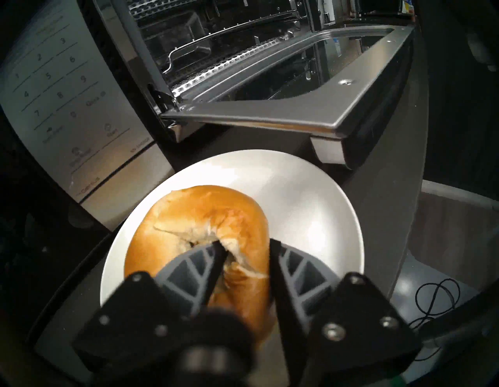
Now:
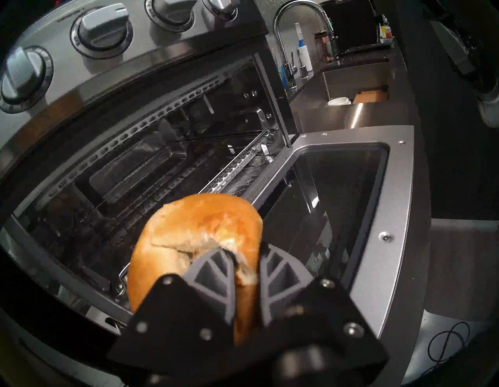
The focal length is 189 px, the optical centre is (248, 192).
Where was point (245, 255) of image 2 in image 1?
moved
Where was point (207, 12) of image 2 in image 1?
out of view
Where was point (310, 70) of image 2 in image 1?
[332, 20]
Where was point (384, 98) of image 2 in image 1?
hidden
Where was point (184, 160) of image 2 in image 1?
[207, 55]
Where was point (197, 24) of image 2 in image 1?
out of view
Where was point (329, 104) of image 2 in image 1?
hidden
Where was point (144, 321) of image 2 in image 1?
on the gripper
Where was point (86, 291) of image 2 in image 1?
[141, 47]
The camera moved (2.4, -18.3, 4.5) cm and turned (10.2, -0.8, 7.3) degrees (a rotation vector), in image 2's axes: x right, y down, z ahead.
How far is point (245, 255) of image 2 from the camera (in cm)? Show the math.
Same point in image 1: it moved, so can't triangulate
Depth ~ 9.7 cm
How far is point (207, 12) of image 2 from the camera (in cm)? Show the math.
Same point in image 1: out of view, so can't triangulate
Depth ~ 16.8 cm
